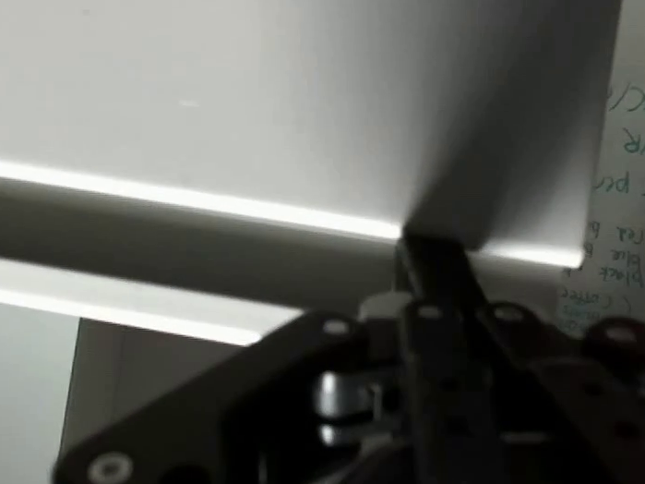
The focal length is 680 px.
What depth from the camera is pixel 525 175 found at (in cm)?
16.6

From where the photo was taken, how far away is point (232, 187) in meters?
0.172

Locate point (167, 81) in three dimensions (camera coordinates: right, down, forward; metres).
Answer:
(-0.040, -0.041, 0.171)

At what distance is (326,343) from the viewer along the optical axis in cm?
11.6

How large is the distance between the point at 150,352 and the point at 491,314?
107.5 centimetres

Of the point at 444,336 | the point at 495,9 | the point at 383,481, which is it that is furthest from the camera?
the point at 495,9

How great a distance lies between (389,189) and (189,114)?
5.4 cm

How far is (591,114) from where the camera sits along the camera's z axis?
0.535 ft

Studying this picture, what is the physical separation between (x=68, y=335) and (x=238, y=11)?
76.9 cm

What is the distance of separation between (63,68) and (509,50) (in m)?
0.113

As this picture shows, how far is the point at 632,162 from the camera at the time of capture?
1.191 m

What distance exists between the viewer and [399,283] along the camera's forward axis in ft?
0.516

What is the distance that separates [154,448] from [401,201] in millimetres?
98

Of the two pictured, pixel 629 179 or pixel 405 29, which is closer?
pixel 405 29

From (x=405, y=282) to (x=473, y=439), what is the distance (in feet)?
0.222

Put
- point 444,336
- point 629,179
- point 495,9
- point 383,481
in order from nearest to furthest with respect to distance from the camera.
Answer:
point 383,481
point 444,336
point 495,9
point 629,179

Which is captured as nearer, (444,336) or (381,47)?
(444,336)

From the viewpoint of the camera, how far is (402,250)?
15.9 cm

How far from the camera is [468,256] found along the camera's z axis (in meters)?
0.170

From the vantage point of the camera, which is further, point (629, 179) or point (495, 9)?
point (629, 179)

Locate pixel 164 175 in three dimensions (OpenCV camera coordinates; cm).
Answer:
(-4.1, -1.7, 17.2)

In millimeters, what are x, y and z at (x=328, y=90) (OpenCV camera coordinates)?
(1, -38, 169)

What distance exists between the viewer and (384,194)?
17.0cm
